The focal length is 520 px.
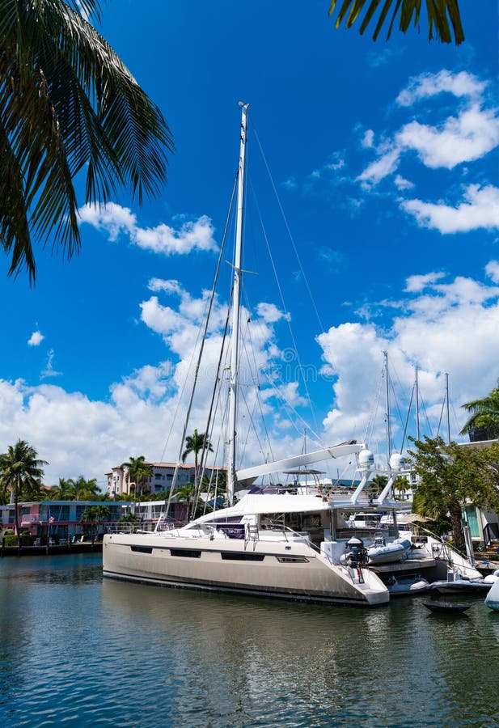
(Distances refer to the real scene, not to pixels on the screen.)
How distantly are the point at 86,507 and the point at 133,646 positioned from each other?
60087 millimetres

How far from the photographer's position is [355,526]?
2425 centimetres

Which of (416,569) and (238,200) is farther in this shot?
(238,200)

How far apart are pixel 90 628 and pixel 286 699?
31.3ft

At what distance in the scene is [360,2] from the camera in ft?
7.60

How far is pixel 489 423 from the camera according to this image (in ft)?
105

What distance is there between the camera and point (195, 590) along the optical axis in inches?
925

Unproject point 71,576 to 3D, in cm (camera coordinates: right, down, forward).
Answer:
(-1195, 1426, 3475)

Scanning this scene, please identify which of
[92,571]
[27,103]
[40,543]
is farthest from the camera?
[40,543]

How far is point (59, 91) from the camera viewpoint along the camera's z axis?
15.6ft

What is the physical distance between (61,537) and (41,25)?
70441 mm

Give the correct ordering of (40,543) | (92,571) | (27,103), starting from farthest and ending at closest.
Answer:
(40,543) → (92,571) → (27,103)

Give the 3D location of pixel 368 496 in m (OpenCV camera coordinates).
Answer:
(5.39, 6.00, 23.45)

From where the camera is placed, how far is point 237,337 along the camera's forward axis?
27312mm

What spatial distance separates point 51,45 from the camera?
15.0 feet

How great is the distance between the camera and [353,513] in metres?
25.3

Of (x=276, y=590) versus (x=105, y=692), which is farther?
(x=276, y=590)

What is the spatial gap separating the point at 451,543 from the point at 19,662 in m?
23.8

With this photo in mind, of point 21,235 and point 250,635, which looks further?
point 250,635

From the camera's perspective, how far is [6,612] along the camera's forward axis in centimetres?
2097

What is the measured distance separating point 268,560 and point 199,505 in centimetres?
1452

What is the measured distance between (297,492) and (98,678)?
14092 mm

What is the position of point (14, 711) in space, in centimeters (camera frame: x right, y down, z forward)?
(-454, 671, 998)
